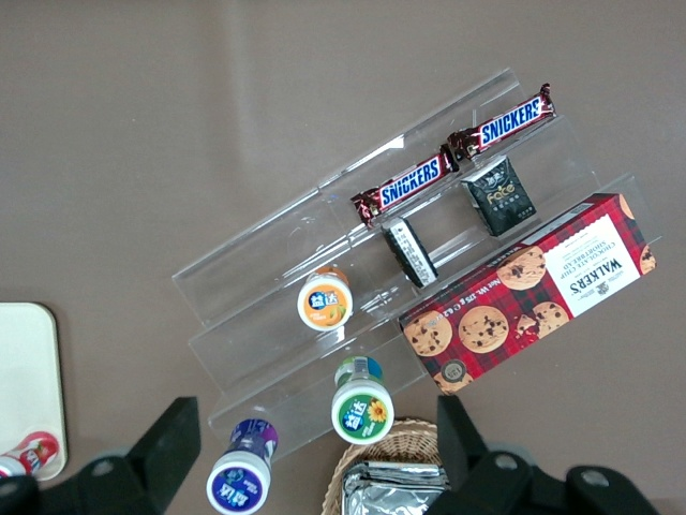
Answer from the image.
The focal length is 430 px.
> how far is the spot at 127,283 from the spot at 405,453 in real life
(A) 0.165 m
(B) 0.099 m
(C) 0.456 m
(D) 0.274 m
C
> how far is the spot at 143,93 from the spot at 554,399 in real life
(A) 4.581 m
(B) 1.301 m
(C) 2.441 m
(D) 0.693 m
D
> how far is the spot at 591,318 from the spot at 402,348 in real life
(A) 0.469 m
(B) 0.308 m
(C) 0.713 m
B
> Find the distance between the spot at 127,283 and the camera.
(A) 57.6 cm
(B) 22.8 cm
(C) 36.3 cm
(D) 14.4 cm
A
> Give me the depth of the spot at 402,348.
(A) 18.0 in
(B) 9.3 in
A
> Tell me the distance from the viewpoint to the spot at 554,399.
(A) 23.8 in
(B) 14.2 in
A
